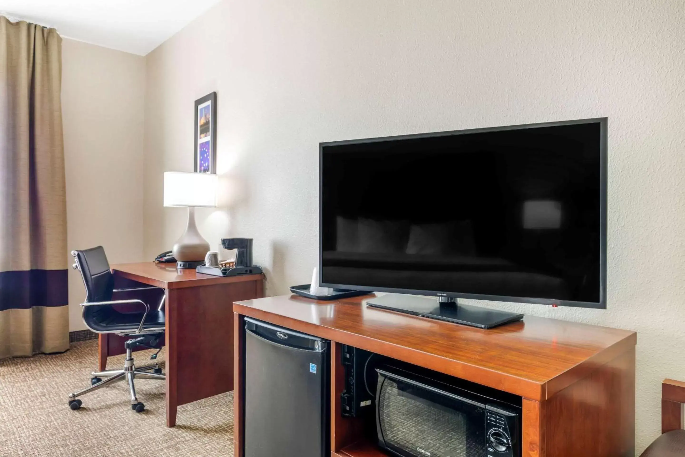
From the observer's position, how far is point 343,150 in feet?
5.51

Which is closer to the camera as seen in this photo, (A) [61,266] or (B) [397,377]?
(B) [397,377]

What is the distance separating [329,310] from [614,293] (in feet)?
3.00

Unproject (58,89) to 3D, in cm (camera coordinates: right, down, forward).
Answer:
(-232, -113, 356)

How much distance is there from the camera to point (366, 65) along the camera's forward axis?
206 cm

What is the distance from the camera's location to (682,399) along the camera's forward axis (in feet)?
3.85

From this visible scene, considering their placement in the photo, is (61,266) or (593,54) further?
(61,266)

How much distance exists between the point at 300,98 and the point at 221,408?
178cm

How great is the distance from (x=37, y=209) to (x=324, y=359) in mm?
3197

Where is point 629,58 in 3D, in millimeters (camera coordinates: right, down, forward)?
(849, -501, 1288)

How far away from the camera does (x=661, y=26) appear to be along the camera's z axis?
4.04ft

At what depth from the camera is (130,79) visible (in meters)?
4.07

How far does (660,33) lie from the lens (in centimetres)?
123

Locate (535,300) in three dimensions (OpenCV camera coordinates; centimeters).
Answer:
(56, 21, 126)

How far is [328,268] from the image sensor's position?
173 centimetres

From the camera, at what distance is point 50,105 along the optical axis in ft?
11.5

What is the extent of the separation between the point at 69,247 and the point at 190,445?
100.0 inches

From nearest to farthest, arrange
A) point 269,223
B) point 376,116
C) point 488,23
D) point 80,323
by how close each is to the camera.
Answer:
1. point 488,23
2. point 376,116
3. point 269,223
4. point 80,323

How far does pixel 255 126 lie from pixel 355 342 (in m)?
1.89

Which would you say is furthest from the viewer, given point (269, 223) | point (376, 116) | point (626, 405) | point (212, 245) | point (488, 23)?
point (212, 245)

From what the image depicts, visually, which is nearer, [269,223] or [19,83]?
[269,223]

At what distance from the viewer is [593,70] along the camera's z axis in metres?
1.36

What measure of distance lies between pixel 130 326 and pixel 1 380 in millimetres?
1220
